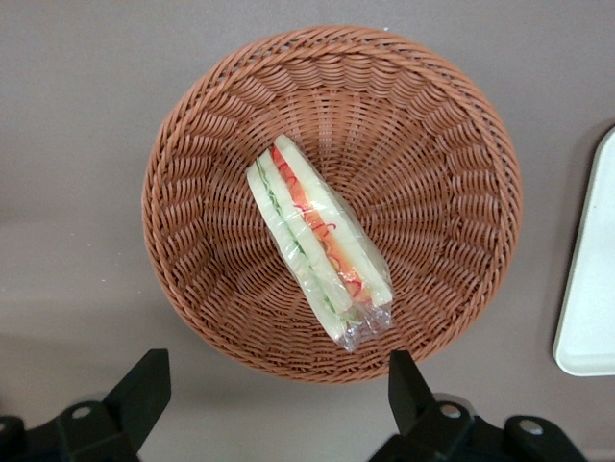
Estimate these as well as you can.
Could you estimate how far the surface at (260,16) is from the camera in centimetres? No need to be exact. Return JSON.
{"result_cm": 28}
What is the depth value of the surface at (387,236) in centimetres? No need to be exact. Return JSON.
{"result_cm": 33}
Distance of the surface at (598,126) relative to the surface at (260,16) in centimetres? No need to be exact. Return JSON.
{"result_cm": 29}
Depth estimate for the surface at (369,332), please. Report lengths in centimetres. No need to be exact. Return JSON.
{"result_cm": 23}
What depth would a depth sensor at the camera report for the surface at (598,126) in centimetres? No need to be exact. Return JSON.
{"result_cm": 31}
Find the distance between the surface at (332,110) and the camera. Report lengths in centimetres. No need to be exact. Return JSON.
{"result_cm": 29}
